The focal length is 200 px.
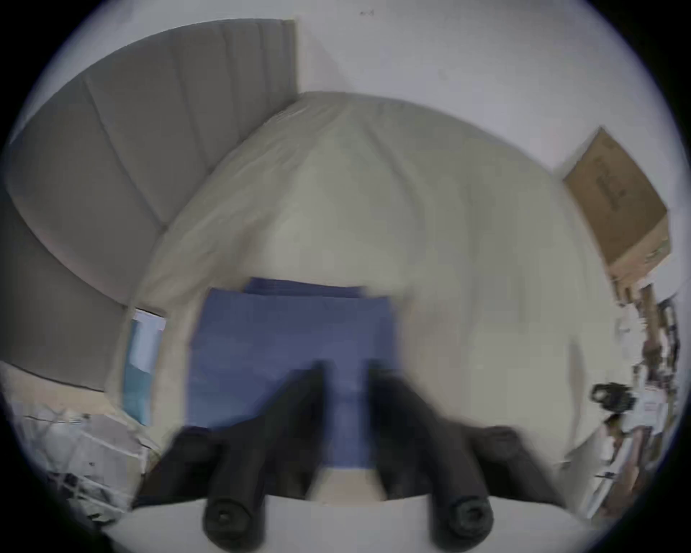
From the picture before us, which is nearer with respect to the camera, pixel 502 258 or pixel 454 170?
pixel 502 258

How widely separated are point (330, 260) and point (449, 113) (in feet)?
3.023

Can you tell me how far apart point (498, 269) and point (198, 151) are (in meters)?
0.627

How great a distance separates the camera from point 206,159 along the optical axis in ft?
1.088

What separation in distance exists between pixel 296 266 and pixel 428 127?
638 mm

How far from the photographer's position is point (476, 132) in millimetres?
632

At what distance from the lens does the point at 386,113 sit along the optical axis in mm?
526

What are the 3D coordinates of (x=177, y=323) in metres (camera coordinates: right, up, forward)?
(-0.209, -0.057, 0.195)

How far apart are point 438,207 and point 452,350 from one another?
24.6 cm

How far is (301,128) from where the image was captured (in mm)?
414

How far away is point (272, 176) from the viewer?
32.0 cm

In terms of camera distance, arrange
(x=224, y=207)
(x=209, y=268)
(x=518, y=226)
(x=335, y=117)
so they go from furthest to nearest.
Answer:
1. (x=335, y=117)
2. (x=518, y=226)
3. (x=224, y=207)
4. (x=209, y=268)

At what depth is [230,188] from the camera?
0.984 feet

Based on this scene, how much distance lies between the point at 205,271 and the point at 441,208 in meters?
0.394

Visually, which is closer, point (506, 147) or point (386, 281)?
point (386, 281)

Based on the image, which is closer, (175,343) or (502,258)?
(175,343)

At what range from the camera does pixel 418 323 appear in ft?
0.783

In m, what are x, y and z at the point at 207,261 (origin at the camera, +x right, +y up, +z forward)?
(-0.188, 0.022, 0.237)

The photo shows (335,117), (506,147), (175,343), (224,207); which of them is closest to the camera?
(175,343)

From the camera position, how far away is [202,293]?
0.218 meters

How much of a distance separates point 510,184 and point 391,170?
44.7cm

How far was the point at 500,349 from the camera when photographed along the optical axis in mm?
237

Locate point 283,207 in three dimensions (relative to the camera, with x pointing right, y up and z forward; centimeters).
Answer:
(-9.4, 10.6, 29.0)
